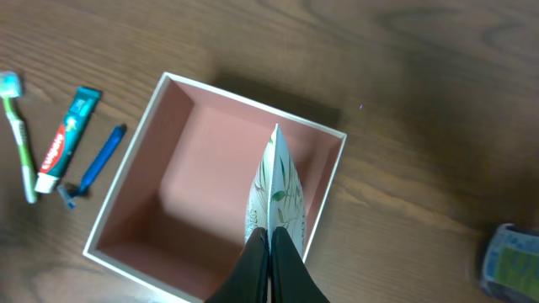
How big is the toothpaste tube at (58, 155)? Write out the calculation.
Real span ≈ 14.6 cm
Edge pixels: (41, 192), (90, 88)
Span in pixels = √((90 - 41)² + (192 - 88)²) = 115 px
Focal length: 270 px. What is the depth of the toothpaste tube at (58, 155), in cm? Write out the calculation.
Distance = focal length × real span / span in pixels = 270 × 14.6 / 115 = 34.3 cm
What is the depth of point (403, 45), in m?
0.357
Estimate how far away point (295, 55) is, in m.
0.365
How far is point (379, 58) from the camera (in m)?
0.356
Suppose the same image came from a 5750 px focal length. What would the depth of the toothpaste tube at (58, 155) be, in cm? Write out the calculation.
Distance = focal length × real span / span in pixels = 5750 × 14.6 / 115 = 730.0 cm
